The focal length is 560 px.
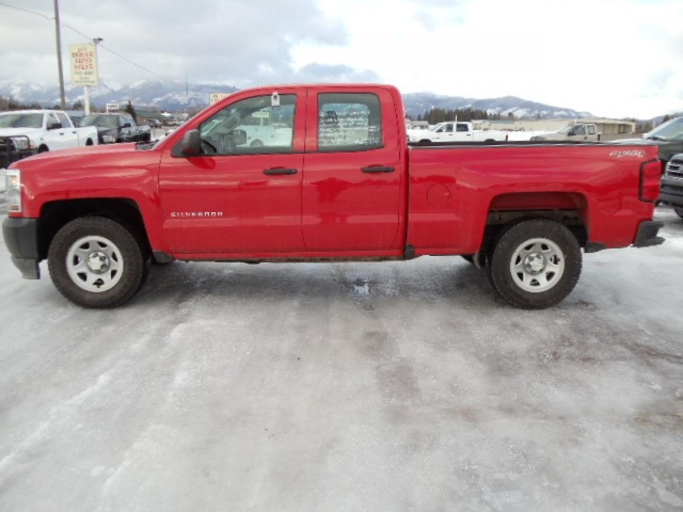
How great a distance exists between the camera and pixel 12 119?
16.2m

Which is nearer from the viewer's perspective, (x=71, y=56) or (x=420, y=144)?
(x=420, y=144)

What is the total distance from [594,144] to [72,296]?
4659 mm

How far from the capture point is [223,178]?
4.68 m

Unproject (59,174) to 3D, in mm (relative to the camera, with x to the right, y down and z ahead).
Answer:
(-2371, -688, 4734)

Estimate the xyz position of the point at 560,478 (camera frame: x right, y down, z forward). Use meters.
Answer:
(1.04, 1.05, 2.66)

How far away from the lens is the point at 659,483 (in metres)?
2.62

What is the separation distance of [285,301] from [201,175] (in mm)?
1358

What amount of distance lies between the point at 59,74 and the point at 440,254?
113 feet

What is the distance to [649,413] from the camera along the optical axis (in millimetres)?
3242

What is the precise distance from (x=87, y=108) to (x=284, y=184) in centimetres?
4154

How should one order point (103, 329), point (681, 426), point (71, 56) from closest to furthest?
point (681, 426) → point (103, 329) → point (71, 56)

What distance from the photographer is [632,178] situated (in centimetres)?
473

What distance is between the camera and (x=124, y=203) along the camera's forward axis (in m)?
5.01

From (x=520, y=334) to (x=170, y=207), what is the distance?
3.04m

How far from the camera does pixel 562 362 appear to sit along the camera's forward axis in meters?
3.91

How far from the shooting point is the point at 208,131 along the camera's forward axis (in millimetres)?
4797

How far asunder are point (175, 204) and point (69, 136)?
14494mm

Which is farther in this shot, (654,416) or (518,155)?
(518,155)

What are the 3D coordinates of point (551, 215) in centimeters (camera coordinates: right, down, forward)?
(186, -36, 499)

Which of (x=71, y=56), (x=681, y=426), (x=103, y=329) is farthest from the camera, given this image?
(x=71, y=56)

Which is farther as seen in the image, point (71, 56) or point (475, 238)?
point (71, 56)

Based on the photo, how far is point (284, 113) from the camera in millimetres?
4793
